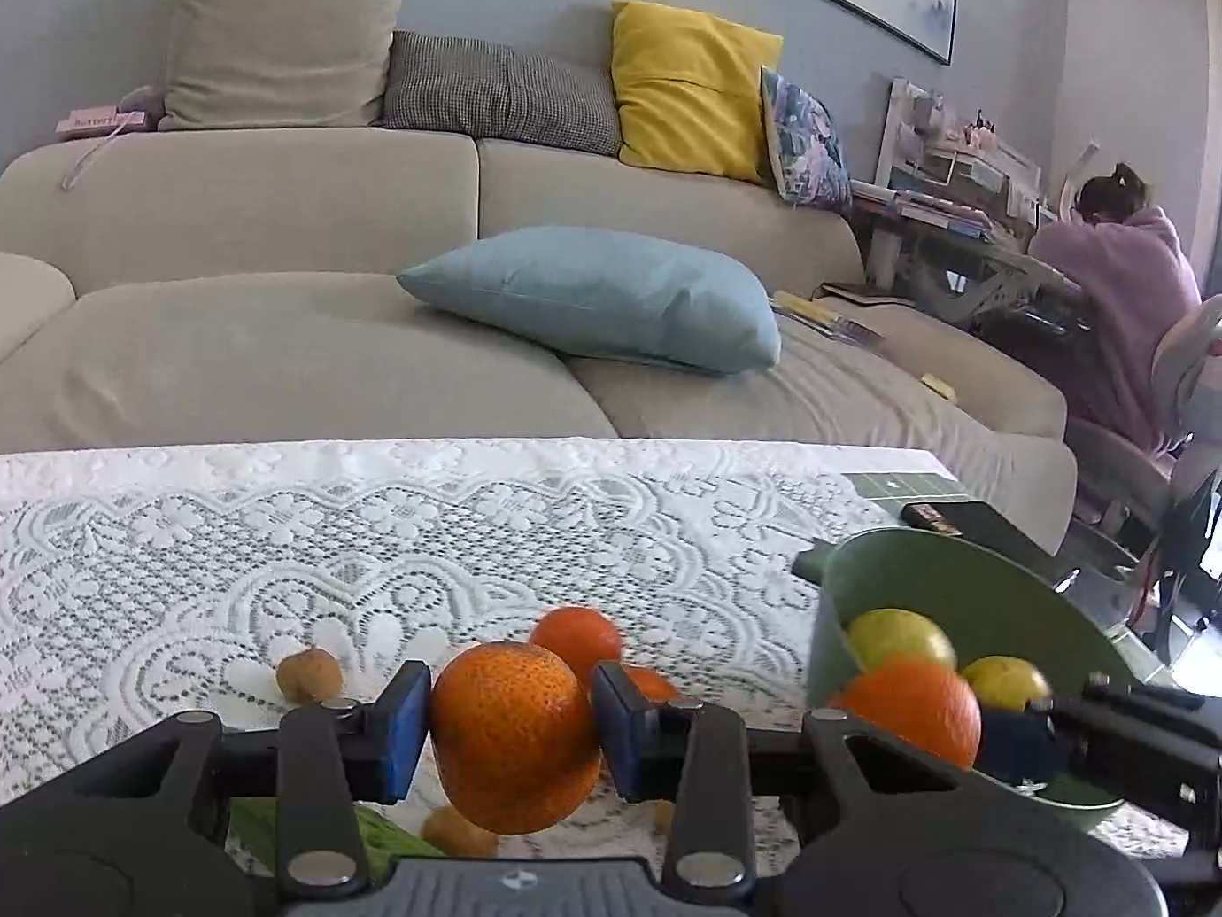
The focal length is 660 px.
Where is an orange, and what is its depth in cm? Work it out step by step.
Location: (512, 717)
Opposite edges: (434, 752), (594, 722)
Apparent size = sqrt((594 - 434)^2 + (752 - 722)^2) = 163 px
Real size ≈ 3.4 cm
Distance = focal length * real size / apparent size = 660 * 3.4 / 163 = 13.8 cm
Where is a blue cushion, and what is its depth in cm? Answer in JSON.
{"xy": [595, 293], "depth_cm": 71.3}
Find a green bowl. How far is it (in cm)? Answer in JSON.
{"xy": [989, 605], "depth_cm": 30.3}
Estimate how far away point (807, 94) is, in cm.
122.1
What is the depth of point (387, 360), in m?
0.648
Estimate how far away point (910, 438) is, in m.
0.762
